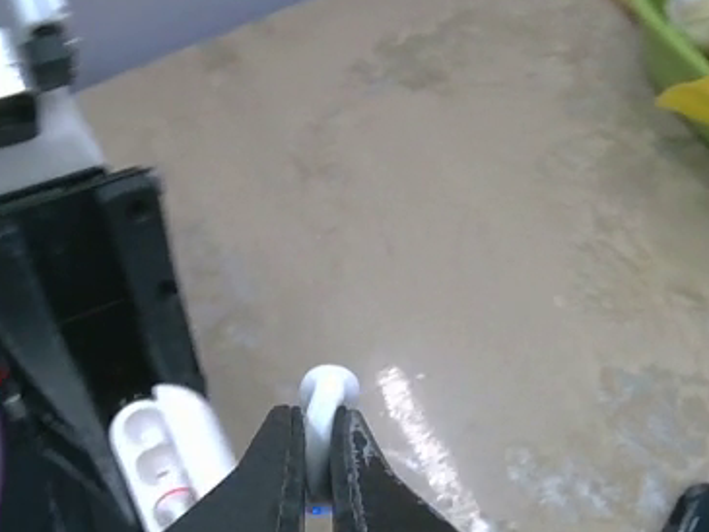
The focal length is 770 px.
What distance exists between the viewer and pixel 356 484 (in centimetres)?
9.8

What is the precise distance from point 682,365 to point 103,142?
0.511 meters

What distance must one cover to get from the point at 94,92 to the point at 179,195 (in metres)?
0.175

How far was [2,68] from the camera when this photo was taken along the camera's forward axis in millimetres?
240

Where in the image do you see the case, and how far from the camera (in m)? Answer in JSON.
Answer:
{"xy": [168, 449], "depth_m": 0.259}

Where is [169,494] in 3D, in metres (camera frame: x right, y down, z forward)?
(-0.061, 0.076, 0.247)

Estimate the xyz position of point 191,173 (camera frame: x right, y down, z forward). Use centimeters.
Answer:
(-13.9, -7.8, 65.6)

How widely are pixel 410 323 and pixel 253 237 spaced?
149 millimetres

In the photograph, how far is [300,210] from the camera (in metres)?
0.616

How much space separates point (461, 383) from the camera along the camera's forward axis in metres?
0.510

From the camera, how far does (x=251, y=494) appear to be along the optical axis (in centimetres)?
9.4

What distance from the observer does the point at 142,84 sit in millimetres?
734

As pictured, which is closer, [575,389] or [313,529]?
[313,529]

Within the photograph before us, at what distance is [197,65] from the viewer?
0.741 metres

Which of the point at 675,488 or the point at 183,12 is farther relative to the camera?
the point at 183,12

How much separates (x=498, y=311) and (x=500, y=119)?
190 mm

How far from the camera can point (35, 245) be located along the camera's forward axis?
0.897 ft

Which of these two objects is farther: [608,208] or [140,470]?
[608,208]
